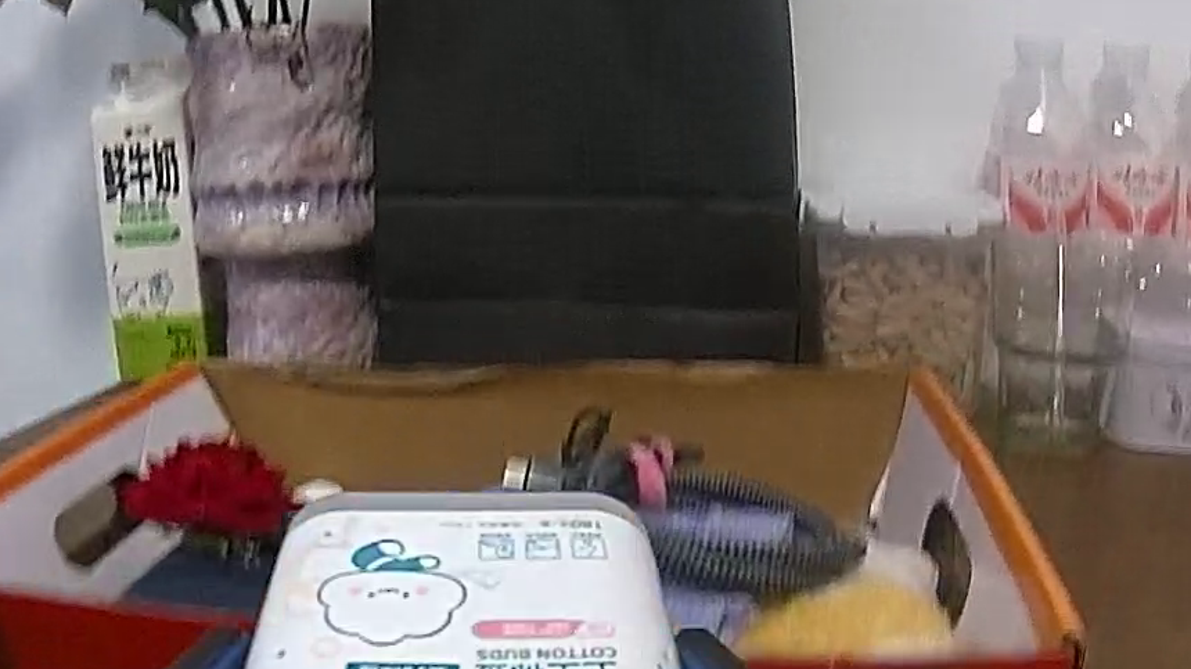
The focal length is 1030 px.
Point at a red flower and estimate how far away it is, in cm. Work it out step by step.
Pixel: (225, 489)
Endpoints: (142, 475), (289, 496)
Size in the image = sqrt((289 - 142)^2 + (496 - 475)^2) = 148 px
Actual size: about 5.1 cm
Depth = focal length * actual size / size in the image = 1030 * 5.1 / 148 = 35.5 cm
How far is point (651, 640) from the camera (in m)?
0.12
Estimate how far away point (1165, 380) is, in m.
0.47
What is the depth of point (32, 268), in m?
0.88
